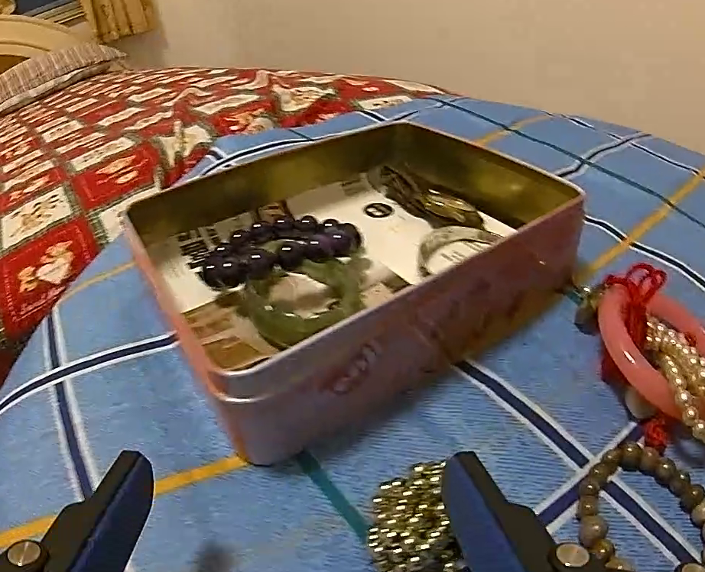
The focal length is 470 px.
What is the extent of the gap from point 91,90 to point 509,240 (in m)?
1.40

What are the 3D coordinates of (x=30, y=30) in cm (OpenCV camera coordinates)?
(-135.4, -119.1, 149.2)

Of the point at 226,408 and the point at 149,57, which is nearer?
the point at 226,408

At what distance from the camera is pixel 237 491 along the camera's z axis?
147mm

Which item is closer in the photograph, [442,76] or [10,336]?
[10,336]

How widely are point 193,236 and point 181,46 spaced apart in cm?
236.3

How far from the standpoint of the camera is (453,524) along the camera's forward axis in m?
0.10

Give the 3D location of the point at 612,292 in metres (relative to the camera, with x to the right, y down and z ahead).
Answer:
(0.115, 0.000, 0.185)

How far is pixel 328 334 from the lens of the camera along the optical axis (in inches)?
5.60

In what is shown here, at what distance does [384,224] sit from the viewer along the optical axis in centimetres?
28.6

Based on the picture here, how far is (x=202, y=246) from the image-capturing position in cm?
26.2

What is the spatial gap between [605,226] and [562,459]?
182 mm

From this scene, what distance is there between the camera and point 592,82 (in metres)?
1.14

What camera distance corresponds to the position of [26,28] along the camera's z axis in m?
1.48

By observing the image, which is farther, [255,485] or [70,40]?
[70,40]

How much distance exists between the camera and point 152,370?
0.19m

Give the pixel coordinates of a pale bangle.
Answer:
(452, 249)

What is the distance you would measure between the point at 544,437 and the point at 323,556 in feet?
0.30

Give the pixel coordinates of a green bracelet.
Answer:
(303, 300)
